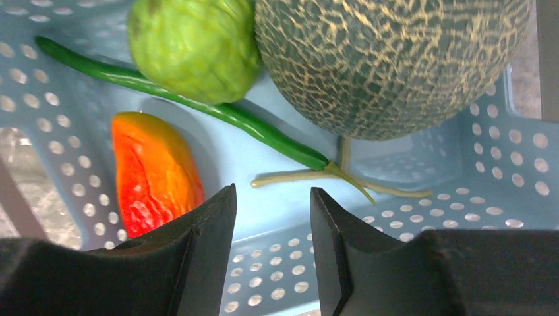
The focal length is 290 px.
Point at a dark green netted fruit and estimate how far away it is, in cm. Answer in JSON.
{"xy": [381, 65], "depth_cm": 10.0}
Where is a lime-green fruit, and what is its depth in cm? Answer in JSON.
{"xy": [194, 52], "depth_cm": 13.5}
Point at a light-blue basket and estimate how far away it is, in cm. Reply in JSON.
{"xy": [478, 158], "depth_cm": 21.0}
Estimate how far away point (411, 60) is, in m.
0.10
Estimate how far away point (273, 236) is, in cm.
23.3
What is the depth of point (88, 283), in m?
0.04
